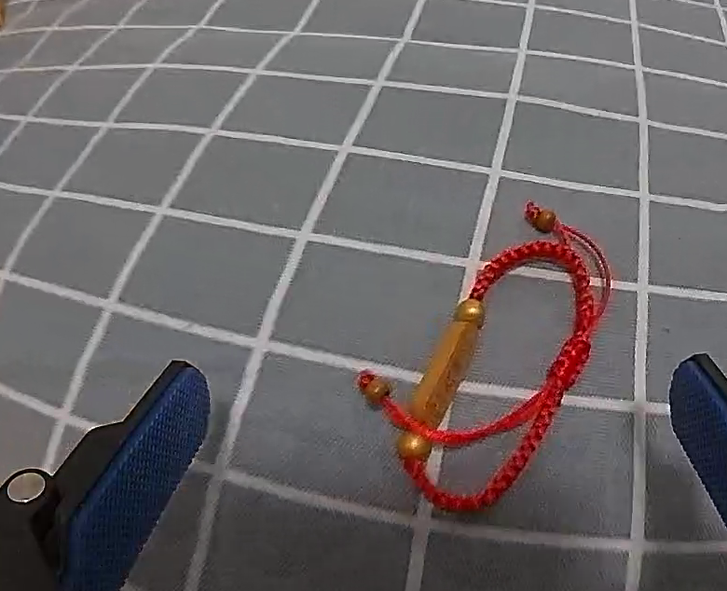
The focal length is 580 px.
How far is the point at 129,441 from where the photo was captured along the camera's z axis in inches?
3.53

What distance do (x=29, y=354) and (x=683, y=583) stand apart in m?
0.188

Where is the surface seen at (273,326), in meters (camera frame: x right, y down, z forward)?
(-0.024, 0.009, 0.154)

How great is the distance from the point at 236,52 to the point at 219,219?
0.093 m

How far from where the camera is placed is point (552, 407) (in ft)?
0.437

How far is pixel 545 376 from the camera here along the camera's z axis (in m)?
0.140

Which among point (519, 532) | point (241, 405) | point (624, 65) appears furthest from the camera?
point (624, 65)

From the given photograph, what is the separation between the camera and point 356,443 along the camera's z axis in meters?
0.136

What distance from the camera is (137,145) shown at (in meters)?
0.197

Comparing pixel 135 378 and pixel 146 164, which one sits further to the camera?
pixel 146 164

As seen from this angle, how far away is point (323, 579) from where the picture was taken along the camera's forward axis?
120mm

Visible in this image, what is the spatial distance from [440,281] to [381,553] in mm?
74

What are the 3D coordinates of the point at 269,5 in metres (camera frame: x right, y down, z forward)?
(-0.048, -0.134, 0.244)

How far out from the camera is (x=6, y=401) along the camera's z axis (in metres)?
0.148

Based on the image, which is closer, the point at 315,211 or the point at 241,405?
the point at 241,405

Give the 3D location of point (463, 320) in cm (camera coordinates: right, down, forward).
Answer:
(2.5, 0.7, 14.6)

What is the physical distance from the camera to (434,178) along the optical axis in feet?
0.581

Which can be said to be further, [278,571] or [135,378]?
[135,378]

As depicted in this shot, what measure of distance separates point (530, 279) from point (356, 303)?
48mm

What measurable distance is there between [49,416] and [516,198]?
15.5 centimetres

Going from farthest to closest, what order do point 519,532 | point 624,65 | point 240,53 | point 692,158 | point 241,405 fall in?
point 240,53, point 624,65, point 692,158, point 241,405, point 519,532

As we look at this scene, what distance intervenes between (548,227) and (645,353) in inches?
1.85

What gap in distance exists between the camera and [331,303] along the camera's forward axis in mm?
157
